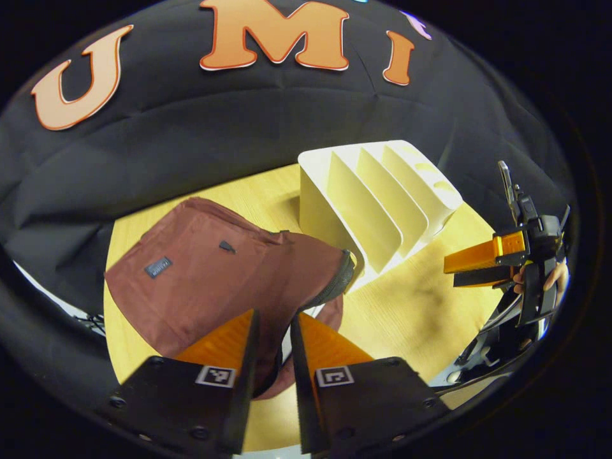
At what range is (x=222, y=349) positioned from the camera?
0.08 metres

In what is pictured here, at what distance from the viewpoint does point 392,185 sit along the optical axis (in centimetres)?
37.7

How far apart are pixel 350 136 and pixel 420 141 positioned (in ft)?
1.67

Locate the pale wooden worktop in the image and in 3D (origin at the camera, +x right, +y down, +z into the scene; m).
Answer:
[410, 312], at (0.220, 0.184, 0.342)

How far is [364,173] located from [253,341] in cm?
44.4

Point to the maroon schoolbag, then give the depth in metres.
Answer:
[218, 281], 0.314 metres

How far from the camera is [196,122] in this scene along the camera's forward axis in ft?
1.10

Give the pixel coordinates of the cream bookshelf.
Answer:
[377,197]

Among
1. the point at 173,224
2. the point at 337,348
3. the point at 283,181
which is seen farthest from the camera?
the point at 283,181

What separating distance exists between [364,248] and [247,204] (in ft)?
1.06

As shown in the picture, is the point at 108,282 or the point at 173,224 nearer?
the point at 108,282

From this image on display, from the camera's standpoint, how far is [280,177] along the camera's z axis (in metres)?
0.61

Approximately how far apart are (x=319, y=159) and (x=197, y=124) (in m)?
0.28

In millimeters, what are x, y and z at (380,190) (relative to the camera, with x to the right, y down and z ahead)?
(165, -93, 416)

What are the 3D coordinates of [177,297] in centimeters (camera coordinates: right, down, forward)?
(-20.8, 13.0, 27.1)

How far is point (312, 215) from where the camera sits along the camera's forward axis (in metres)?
0.38

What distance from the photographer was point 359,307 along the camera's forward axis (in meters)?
0.35

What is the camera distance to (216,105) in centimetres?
32.8

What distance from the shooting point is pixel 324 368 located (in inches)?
2.87

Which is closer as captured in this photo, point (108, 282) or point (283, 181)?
point (108, 282)
